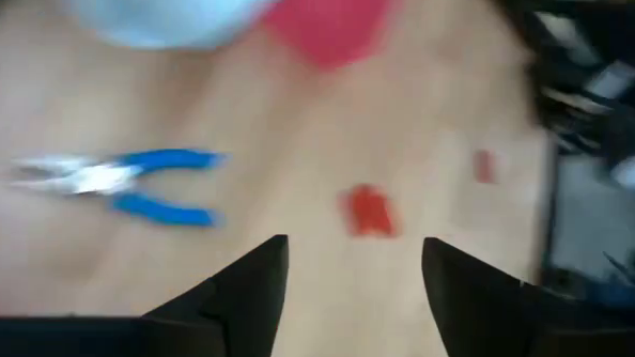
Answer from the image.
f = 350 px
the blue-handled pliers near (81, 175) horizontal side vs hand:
Left
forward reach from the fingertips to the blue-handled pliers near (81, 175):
14 centimetres
